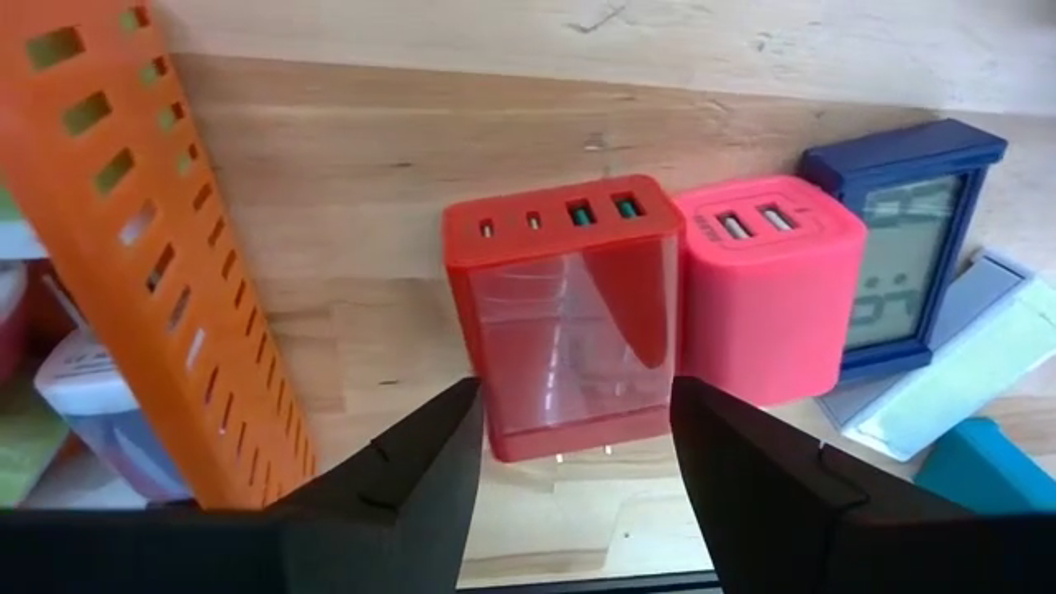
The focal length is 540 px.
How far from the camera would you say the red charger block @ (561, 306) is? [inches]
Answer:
About 4 inches.
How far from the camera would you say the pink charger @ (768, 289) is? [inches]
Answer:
About 4 inches.
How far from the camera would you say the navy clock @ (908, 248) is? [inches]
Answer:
About 5 inches.
